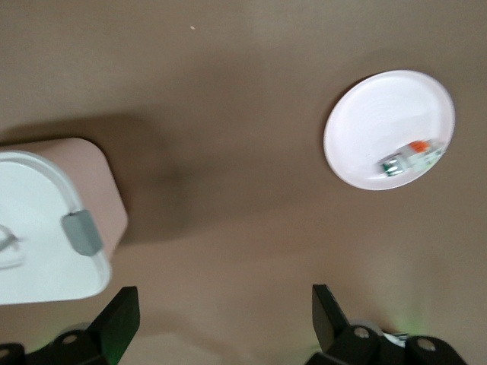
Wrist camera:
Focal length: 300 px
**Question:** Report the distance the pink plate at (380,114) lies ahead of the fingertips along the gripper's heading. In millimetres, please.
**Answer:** The pink plate at (380,114): 291 millimetres.

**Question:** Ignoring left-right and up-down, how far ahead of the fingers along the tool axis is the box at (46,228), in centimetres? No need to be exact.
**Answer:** The box at (46,228): 22 centimetres.

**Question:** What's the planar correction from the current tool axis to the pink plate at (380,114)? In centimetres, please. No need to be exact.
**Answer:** You'd move 22 centimetres to the right and 13 centimetres up.

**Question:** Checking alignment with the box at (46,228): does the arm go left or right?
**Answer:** Left, no doubt.

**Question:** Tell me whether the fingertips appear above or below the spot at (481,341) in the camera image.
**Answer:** In the camera image, the fingertips are above the spot at (481,341).

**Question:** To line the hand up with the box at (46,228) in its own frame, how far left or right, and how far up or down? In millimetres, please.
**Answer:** The in-plane displacement from the gripper axis to the box at (46,228) amounts to 248 millimetres to the left and 24 millimetres down.

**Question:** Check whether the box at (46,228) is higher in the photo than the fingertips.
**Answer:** Yes.

